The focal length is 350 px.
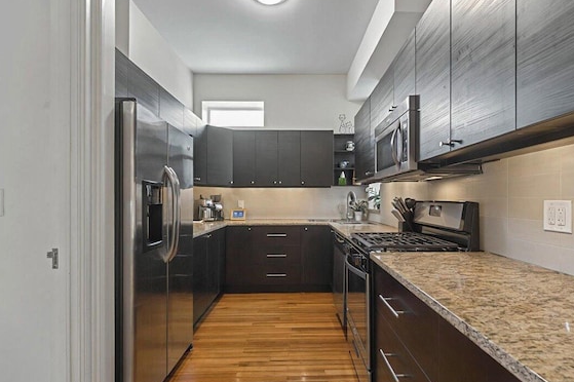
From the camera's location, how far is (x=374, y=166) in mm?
3153

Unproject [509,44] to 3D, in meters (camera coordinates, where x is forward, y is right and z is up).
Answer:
(1.08, 0.69, 0.45)

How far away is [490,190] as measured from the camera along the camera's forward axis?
179cm

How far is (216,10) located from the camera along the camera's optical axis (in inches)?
132

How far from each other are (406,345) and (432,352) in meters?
0.28

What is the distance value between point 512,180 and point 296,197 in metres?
3.63

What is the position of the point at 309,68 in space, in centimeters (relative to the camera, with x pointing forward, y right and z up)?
(477, 31, 164)

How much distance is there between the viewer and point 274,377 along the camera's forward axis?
2.32 meters

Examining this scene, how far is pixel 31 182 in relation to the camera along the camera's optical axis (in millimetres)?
1721

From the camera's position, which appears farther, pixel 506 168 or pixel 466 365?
pixel 506 168

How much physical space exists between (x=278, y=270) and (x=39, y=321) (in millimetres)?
2980

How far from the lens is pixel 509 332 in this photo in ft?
2.37

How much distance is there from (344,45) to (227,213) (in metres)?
2.69

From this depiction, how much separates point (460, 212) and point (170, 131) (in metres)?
1.87

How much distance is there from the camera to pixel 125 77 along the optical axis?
2.35 meters

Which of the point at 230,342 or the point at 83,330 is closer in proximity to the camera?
the point at 83,330

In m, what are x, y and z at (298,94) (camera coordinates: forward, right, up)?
(5.04, 0.16, 1.36)

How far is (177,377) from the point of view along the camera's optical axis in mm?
2351

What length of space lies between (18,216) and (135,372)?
0.96 metres

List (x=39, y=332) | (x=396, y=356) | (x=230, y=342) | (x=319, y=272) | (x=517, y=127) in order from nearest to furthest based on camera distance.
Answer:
(x=517, y=127) → (x=396, y=356) → (x=39, y=332) → (x=230, y=342) → (x=319, y=272)

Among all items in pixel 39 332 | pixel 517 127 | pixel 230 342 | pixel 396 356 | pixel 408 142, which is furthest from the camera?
pixel 230 342

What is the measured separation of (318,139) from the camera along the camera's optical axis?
486cm

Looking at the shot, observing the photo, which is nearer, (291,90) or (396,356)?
(396,356)
